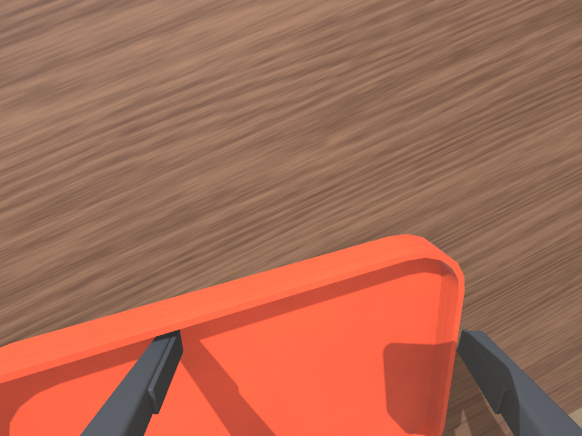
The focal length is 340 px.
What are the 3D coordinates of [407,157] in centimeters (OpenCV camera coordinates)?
(4.3, -2.2, 12.2)

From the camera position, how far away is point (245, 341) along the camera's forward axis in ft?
0.439

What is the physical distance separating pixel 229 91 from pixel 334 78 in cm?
3.2

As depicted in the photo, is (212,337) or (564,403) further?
(564,403)

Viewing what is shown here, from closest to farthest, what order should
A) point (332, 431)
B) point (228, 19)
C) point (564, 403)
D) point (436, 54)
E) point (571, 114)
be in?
1. point (228, 19)
2. point (436, 54)
3. point (571, 114)
4. point (332, 431)
5. point (564, 403)

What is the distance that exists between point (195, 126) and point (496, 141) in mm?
113

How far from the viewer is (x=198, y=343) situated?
0.419 feet

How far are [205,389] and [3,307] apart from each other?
77 mm

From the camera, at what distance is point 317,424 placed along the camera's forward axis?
172mm

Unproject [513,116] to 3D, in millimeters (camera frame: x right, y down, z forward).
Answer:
(85, -39, 128)

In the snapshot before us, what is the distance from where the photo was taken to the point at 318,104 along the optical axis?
105mm

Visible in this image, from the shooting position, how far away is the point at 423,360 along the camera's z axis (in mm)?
174

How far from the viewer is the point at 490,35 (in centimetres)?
11.1

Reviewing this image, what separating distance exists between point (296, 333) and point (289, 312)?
13 millimetres

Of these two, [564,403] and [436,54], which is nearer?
[436,54]

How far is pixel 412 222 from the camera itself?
13.6cm

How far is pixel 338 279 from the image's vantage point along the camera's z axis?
119 millimetres
